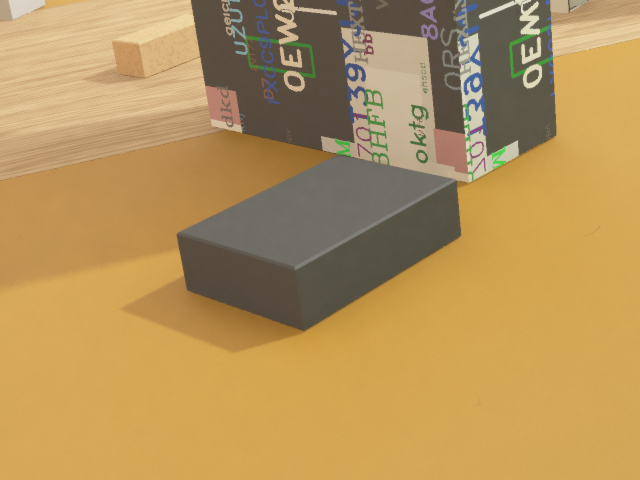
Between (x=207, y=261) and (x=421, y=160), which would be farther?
(x=421, y=160)

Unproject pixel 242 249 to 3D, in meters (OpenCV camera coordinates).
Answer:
(-0.026, 0.003, 0.411)

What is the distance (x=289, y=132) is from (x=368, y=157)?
50 millimetres

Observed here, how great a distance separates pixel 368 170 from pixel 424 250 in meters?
0.043

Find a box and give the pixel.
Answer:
(157, 48)

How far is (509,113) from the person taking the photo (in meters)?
0.511

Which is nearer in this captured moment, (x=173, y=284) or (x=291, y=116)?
(x=173, y=284)

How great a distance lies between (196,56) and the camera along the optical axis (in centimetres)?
73.8

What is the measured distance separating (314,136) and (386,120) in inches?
1.92

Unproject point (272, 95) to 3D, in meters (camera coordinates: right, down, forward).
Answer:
(-0.022, -0.067, 0.570)

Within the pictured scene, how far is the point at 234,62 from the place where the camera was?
1.906 ft

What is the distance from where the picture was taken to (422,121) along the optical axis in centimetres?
50.7

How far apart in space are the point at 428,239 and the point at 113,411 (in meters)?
0.134

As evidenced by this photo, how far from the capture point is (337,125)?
0.546 m

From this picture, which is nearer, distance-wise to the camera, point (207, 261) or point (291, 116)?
point (207, 261)

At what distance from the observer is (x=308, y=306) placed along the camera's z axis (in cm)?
40.1

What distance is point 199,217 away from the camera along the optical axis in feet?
1.660

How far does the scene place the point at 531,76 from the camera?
20.35 inches
